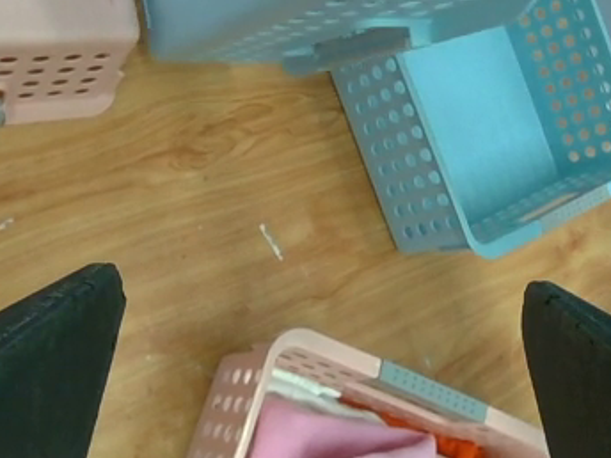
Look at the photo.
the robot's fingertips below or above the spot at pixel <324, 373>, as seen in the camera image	above
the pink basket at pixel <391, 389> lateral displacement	37mm to the right
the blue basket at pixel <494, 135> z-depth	562mm
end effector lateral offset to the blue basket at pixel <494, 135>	133mm to the right
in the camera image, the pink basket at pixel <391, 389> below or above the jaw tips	below
